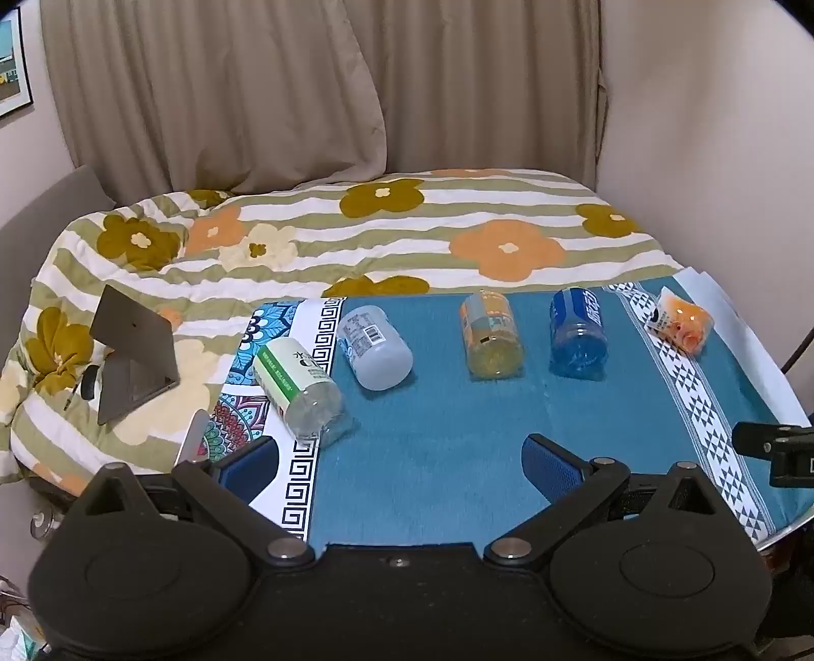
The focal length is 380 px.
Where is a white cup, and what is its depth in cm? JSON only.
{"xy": [376, 347], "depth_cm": 35.7}
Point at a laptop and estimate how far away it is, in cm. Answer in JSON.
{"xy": [133, 351], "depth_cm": 60.7}
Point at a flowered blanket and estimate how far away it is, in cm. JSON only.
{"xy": [407, 229], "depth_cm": 98.1}
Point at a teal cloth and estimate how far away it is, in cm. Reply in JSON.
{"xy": [432, 458], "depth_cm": 33.7}
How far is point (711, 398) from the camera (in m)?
0.338
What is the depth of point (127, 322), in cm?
65.9
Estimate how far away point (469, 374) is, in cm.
39.9
